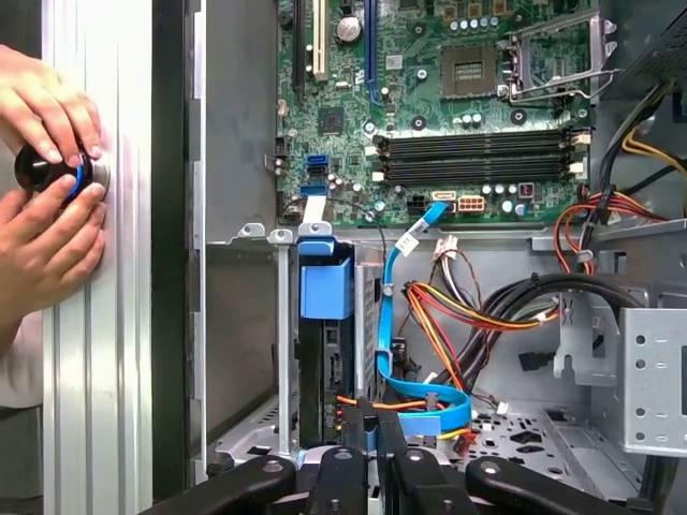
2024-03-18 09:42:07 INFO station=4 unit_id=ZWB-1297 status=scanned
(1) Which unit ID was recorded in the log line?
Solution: ZWB-1297
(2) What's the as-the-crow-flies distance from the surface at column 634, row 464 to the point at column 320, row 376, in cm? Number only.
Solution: 19.0
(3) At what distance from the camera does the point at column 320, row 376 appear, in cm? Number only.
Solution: 21.4
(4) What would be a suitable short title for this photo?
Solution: Inside an open desktop computer
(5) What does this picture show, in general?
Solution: A black gripper reaches into an open computer case with a green circuit board and coloured cables, while a person's hands hold a dark object against a metal profile on the left.
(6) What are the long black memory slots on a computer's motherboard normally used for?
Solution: They hold the memory modules that give the computer its RAM.
